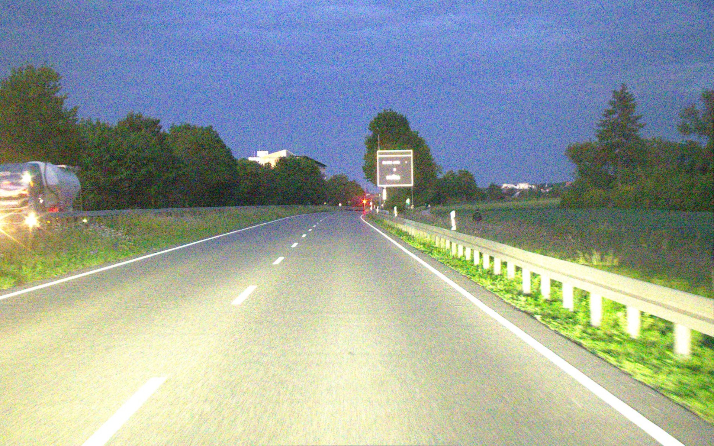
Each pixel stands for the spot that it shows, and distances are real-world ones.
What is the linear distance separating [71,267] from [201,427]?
58.7ft

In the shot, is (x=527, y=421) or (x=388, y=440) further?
(x=527, y=421)

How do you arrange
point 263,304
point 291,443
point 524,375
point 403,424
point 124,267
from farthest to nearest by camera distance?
1. point 124,267
2. point 263,304
3. point 524,375
4. point 403,424
5. point 291,443

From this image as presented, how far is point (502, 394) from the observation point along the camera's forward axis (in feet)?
33.4

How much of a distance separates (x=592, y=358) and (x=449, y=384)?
247 centimetres

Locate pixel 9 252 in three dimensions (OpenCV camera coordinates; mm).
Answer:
(-7398, 716, 27351)

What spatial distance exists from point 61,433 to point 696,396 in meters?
5.07

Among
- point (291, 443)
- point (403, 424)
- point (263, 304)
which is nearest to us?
point (291, 443)

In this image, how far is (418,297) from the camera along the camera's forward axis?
20.2 m

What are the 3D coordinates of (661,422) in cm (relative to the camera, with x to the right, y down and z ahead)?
(214, 141, 886)

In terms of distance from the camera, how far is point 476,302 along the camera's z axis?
1934 cm

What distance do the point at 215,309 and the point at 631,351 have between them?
274 inches

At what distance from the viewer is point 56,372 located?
37.5 ft

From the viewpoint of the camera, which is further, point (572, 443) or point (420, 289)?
point (420, 289)

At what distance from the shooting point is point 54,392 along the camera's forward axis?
1019cm

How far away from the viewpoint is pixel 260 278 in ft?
81.3

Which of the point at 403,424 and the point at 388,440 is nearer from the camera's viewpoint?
the point at 388,440

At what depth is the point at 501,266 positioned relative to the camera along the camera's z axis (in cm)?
2786

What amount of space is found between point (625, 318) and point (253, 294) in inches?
264

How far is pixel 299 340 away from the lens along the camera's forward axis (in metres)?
14.1

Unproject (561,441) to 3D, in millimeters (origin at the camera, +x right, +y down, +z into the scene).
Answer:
(1327, 1418, 8164)

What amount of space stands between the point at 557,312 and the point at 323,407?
902 centimetres

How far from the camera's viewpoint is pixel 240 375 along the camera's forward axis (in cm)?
1119
